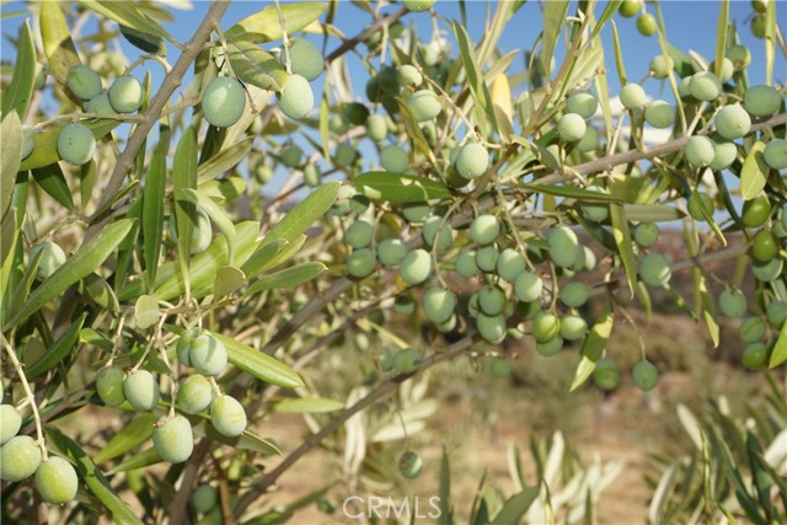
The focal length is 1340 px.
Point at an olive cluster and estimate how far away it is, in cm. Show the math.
Location: (186, 396)
Edge pixels: (96, 391), (240, 403)
Size in the image = √((240 - 96)² + (403 - 391)²) = 144 px
Real size ≈ 5.8 cm
Depth = focal length × real size / size in the image = 1340 × 5.8 / 144 = 54.0 cm
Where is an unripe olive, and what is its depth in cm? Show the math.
Location: (223, 102)
Edge pixels: (218, 127), (229, 78)
Size in the image = √((229 - 218)² + (127 - 78)²) = 50 px
Real size ≈ 2.0 cm
Depth = focal length × real size / size in the image = 1340 × 2.0 / 50 = 53.6 cm
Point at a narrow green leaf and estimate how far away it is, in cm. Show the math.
Location: (181, 203)
Edge pixels: (186, 128), (186, 288)
Size in the image = 288 - 128 = 160 px
Real size ≈ 6.7 cm
Depth = focal length × real size / size in the image = 1340 × 6.7 / 160 = 56.1 cm
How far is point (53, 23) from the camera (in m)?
0.62
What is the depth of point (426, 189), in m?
0.67
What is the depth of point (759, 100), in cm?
64.1
